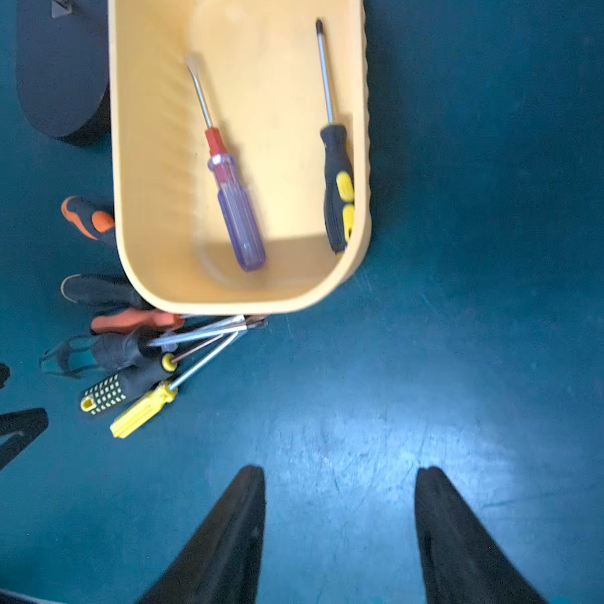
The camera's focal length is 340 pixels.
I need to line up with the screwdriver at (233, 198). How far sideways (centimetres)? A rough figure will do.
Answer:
To line the gripper up with the screwdriver at (233, 198), it needs to move 7 cm left.
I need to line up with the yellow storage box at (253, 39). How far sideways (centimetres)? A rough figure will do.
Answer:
To line the gripper up with the yellow storage box at (253, 39), it needs to move 6 cm left.
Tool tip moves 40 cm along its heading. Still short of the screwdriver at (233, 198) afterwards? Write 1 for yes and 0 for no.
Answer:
0
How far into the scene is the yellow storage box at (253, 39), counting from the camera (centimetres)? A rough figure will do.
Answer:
The yellow storage box at (253, 39) lies at roughly 26 cm from the camera.
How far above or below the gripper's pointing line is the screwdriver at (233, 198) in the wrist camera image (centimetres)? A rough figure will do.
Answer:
From the hand camera's perspective, the screwdriver at (233, 198) is offset from the gripper centerline by 4 cm up.
